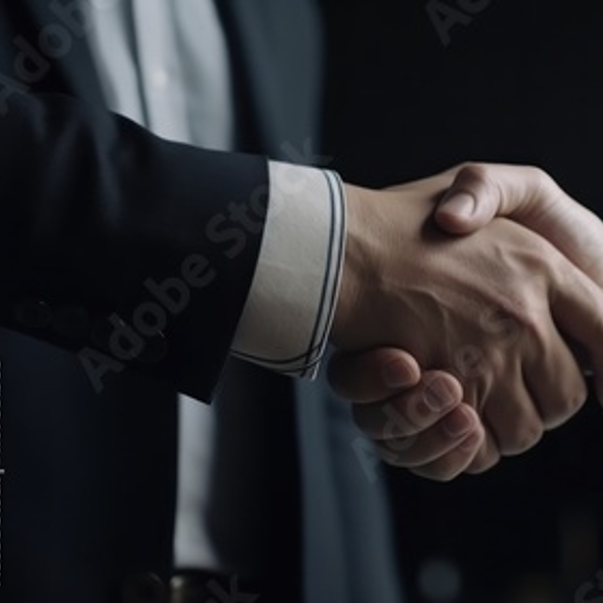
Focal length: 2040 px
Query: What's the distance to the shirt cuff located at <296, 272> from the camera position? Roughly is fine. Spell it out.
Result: Seventy-eight centimetres.
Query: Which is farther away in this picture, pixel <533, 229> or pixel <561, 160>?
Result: Pixel <561, 160>.
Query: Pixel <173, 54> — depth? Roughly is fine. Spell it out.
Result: Eighty-nine centimetres.
